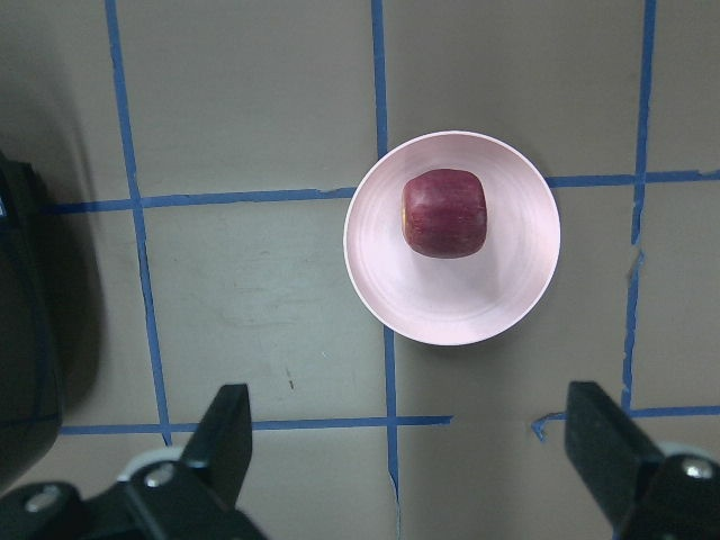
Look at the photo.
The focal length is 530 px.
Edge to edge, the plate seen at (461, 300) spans 19.7cm.
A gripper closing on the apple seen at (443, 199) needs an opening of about 6.8cm.
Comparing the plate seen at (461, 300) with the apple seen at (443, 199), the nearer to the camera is the apple.
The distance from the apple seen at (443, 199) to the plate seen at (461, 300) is 12.9cm.
